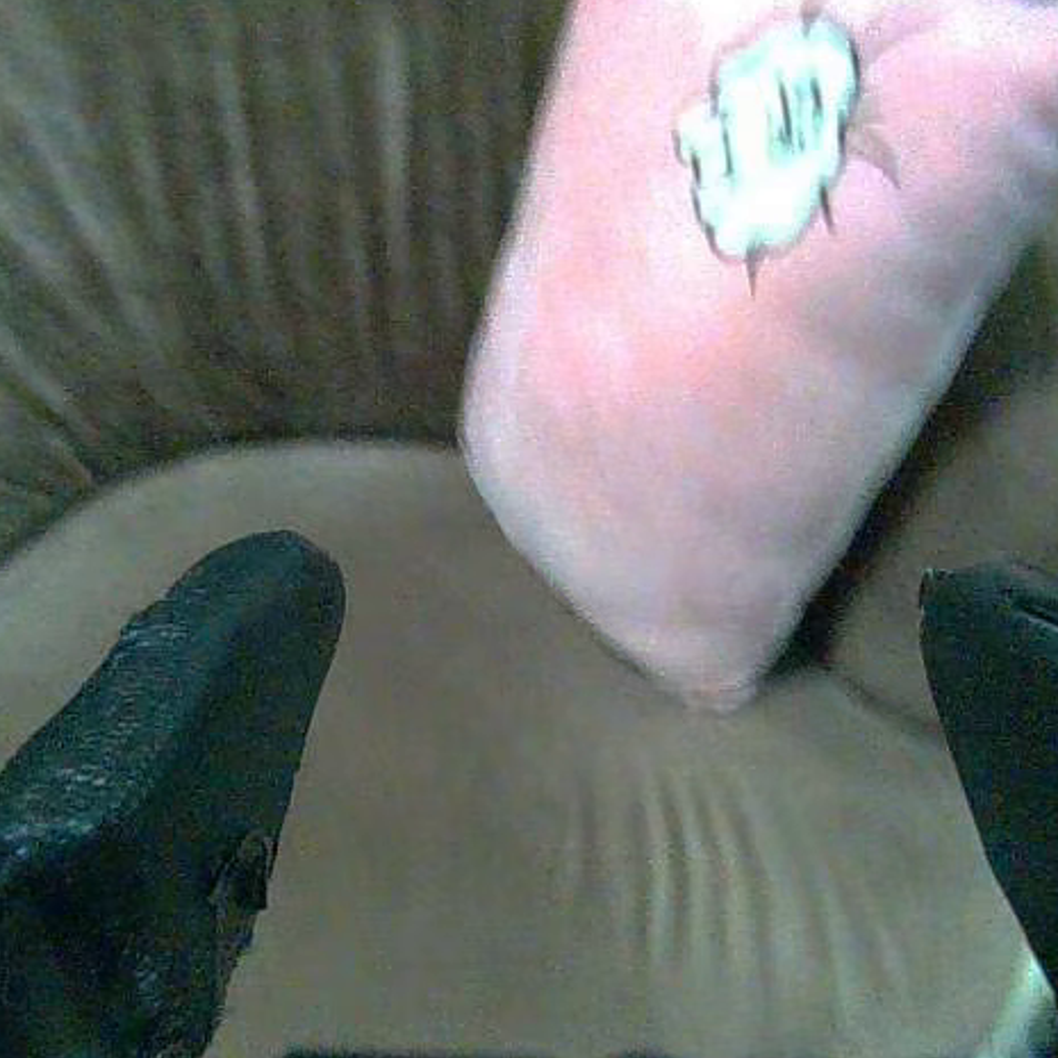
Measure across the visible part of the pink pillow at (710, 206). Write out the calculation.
True size ~ 23.2 cm
Edge pixels: (549, 98), (953, 369)
Apparent size = sqrt((953 - 549)**2 + (369 - 98)**2) = 486 px
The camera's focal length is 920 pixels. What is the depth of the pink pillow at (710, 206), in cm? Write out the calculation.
Distance = focal length * true size / apparent size = 920 * 23.2 / 486 = 43.9 cm
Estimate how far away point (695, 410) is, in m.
0.418
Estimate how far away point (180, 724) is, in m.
0.065
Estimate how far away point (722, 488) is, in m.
0.436
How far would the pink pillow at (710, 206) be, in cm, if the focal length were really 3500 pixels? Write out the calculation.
Distance = focal length * true size / apparent size = 3500 * 23.2 / 486 = 167.1 cm
